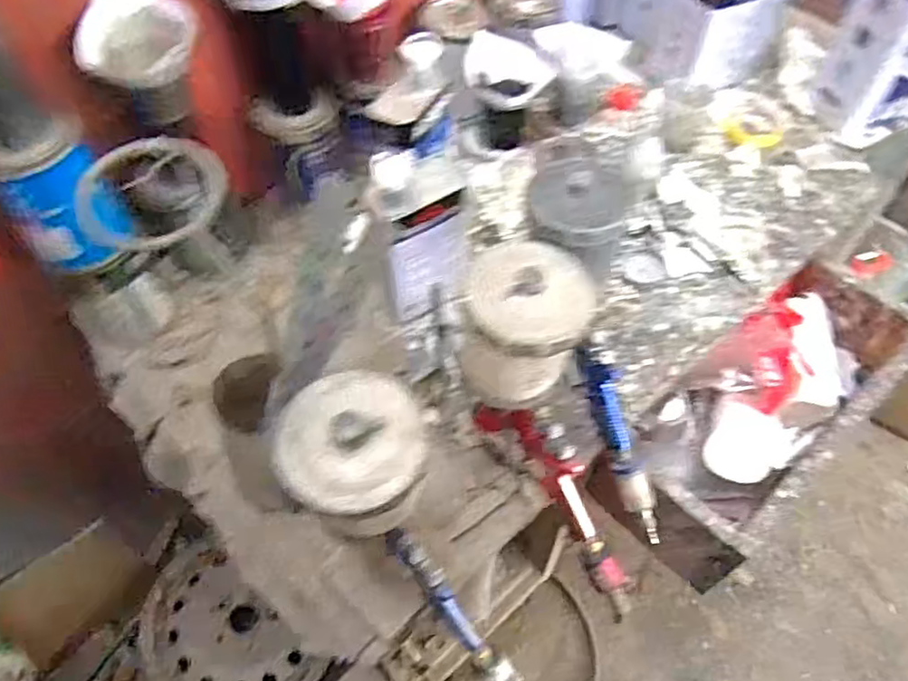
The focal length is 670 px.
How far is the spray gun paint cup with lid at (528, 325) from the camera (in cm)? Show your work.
Edges: (528, 240), (528, 407)
Actual span ~ 13.3 cm
Span in pixels = 407 - 240 = 167 px
Distance = focal length * actual span / span in pixels = 670 * 13.3 / 167 = 53.4 cm
